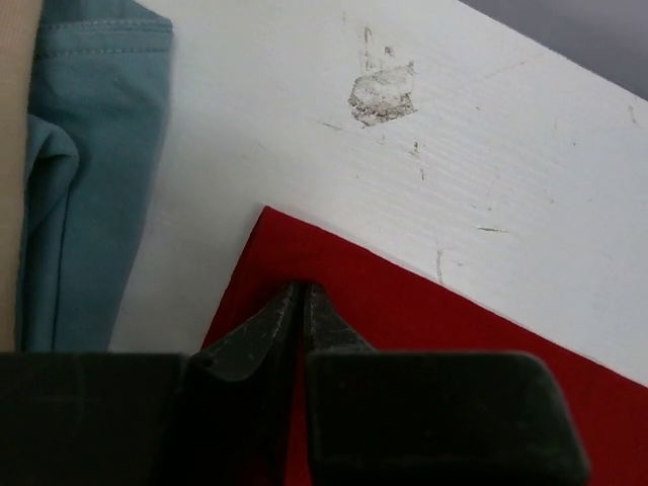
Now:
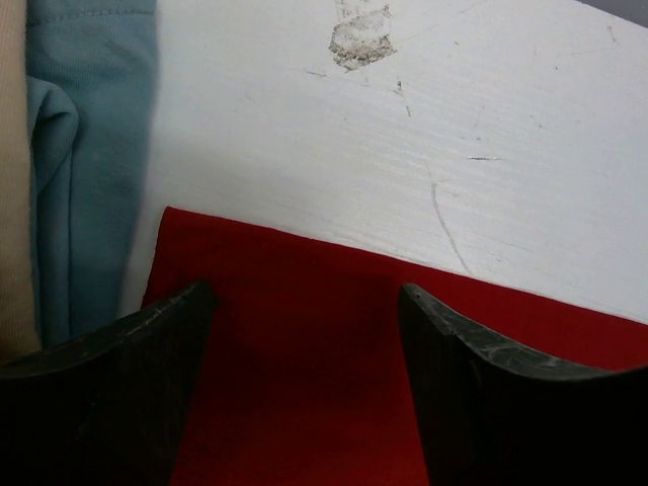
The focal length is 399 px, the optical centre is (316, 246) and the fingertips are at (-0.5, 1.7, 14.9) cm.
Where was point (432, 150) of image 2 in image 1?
[442, 216]
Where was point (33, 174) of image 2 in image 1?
[26, 219]
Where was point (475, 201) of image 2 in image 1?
[479, 273]
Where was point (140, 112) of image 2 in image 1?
[145, 154]
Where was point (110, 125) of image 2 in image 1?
[113, 165]
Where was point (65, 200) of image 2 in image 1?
[56, 243]
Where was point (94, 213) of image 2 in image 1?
[87, 257]
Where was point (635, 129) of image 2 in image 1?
[645, 212]
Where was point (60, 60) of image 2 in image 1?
[65, 95]
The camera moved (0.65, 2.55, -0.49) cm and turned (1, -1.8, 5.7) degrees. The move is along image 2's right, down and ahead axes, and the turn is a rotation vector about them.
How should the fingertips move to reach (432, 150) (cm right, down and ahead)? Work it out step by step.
Same point in image 1: (442, 216)
Lens distortion: small
Corrected for the turn = (442, 216) rotated by (-1, 1.8, -5.7) degrees = (452, 210)
Disparity in y = 210 - 150 = 60 px
Pixels from centre = 210 - 246 = -36 px
Depth = (focal length * move down - pixels from centre * move ahead) / disparity = (399 * 2.55 - (-36) * (-0.49)) / 60 = (1017.45 - 17.64) / 60 = 999.81 / 60 = 16.7 cm
Right of the camera = (x - centre x) * depth / focal length = (432 - 316) * 16.7 / 399 = 4.9 cm
Down from the camera = (y - centre y) * depth / focal length = (150 - 246) * 16.7 / 399 = -4.0 cm
From the fingertips = (right, down, depth) - fingertips = (4.9, -4.0, 16.7) - (-0.5, 1.7, 14.9) = (5.4, -5.7, 1.8) cm
Between the fingers? no
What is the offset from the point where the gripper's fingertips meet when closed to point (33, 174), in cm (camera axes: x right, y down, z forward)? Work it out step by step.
Same point in image 1: (26, 219)
Lens distortion: small
Corrected for the turn = (26, 219) rotated by (-1, 1.8, -5.7) degrees = (44, 254)
Disparity in y = 254 - 174 = 80 px
Pixels from centre = 254 - 246 = 8 px
Depth = (focal length * move down - pixels from centre * move ahead) / disparity = (399 * 2.55 - 8 * (-0.49)) / 80 = (1017.45 - (-3.92)) / 80 = 1021.37 / 80 = 12.8 cm
Right of the camera = (x - centre x) * depth / focal length = (33 - 316) * 12.8 / 399 = -9.1 cm
Down from the camera = (y - centre y) * depth / focal length = (174 - 246) * 12.8 / 399 = -2.3 cm
From the fingertips = (right, down, depth) - fingertips = (-9.1, -2.3, 12.8) - (-0.5, 1.7, 14.9) = (-8.6, -4.0, -2.1) cm
Between the fingers? no
